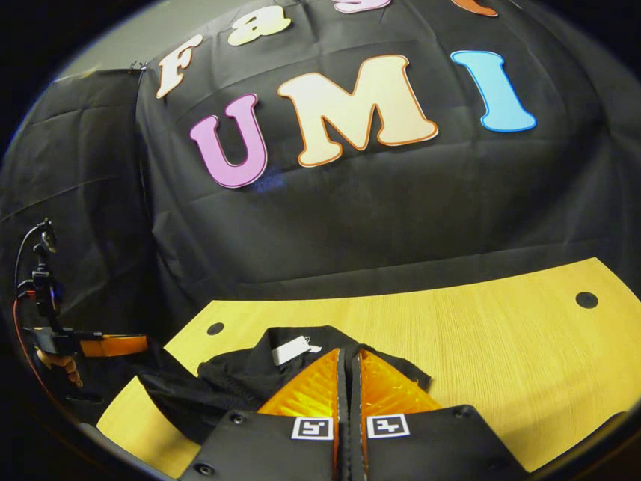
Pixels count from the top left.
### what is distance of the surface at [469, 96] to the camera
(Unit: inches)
16.9 in

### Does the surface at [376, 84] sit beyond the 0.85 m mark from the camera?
No

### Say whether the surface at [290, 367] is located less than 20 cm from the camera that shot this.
No

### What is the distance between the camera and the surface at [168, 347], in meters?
0.517 m

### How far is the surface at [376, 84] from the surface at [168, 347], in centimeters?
94.9 cm

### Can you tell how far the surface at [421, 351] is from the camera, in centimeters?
33.1 cm

